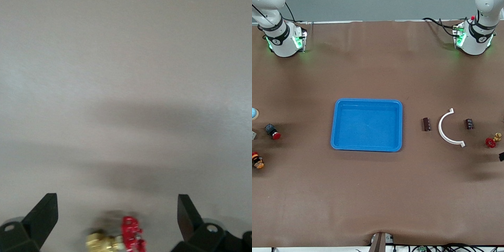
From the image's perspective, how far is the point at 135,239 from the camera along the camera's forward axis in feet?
0.781

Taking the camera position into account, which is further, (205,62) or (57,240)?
(57,240)

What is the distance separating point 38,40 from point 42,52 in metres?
0.015

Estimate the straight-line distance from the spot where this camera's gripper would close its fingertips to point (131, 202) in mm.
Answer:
116

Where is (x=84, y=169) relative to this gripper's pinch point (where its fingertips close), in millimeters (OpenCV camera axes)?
(-47, -7, 101)

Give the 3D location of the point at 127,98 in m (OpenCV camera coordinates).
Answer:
(0.002, -0.034, 0.255)

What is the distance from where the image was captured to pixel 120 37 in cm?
24.6

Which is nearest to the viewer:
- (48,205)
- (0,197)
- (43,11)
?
(48,205)

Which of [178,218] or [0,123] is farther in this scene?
[0,123]

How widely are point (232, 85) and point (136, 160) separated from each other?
156 mm

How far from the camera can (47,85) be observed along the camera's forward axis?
25.0 centimetres

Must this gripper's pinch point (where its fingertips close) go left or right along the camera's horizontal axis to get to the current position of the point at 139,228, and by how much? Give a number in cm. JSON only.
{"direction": "right", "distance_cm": 2.4}

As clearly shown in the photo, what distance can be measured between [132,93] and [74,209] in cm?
17.1

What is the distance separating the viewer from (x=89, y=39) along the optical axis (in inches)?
9.65

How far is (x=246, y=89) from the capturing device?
25.7cm

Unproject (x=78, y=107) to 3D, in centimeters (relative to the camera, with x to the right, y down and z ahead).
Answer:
(-5.8, -2.3, 25.4)

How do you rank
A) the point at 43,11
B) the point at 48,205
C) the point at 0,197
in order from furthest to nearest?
1. the point at 0,197
2. the point at 43,11
3. the point at 48,205

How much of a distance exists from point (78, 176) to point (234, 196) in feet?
0.702

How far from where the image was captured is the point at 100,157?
263 millimetres

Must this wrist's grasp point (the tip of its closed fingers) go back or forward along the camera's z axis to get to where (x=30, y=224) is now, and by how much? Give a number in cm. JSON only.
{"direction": "back", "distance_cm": 4.9}

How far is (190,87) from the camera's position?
25.5 centimetres

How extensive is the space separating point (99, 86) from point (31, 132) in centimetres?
10.4

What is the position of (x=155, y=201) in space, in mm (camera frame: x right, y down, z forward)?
(40, 102, 272)

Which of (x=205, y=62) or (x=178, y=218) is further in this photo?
(x=205, y=62)

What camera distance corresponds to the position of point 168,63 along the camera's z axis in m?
0.251

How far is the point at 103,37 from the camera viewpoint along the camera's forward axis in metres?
0.245

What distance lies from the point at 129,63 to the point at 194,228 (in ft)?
0.639
